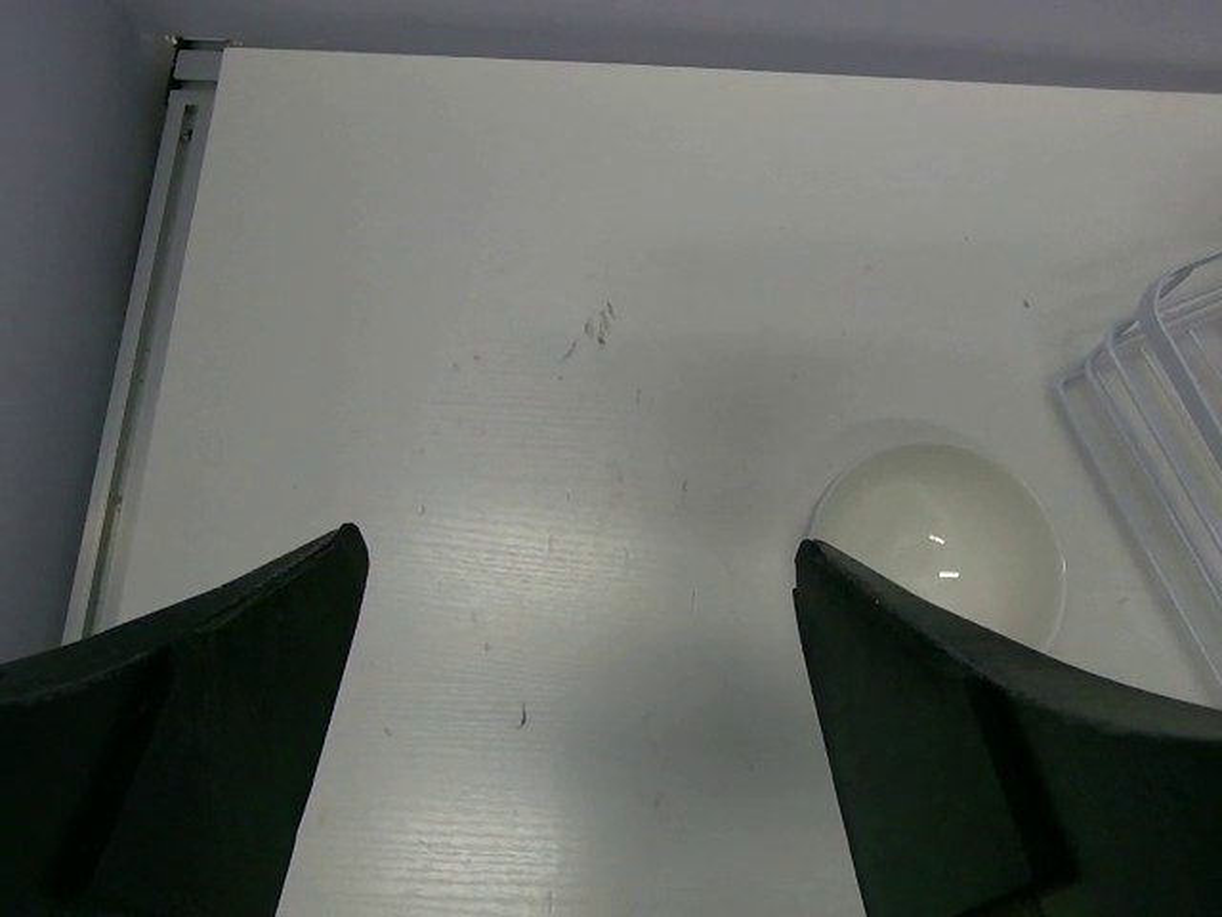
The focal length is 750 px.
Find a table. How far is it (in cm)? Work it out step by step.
Position in the image: (476, 285)
Edge pixels: (124, 477), (1107, 517)
Size in pixels = √((1107 - 124)² + (517 - 477)²) = 984 px
Actual size ≈ 54.7 cm
Distance from the camera = focal length × actual size / size in pixels = 750 × 54.7 / 984 = 41.7 cm
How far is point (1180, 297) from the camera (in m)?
0.43
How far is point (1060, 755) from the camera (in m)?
0.06
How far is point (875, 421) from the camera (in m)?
0.42
